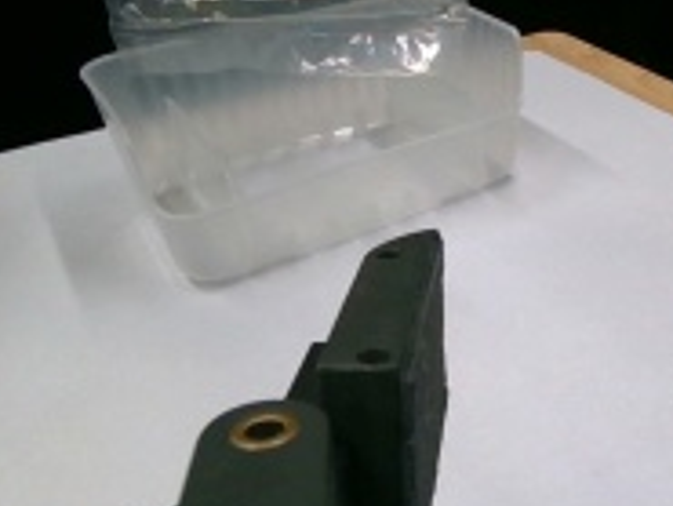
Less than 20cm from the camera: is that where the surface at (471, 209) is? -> No.
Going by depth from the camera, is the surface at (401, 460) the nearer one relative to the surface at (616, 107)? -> Yes.
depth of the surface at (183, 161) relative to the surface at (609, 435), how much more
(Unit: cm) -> 22.1
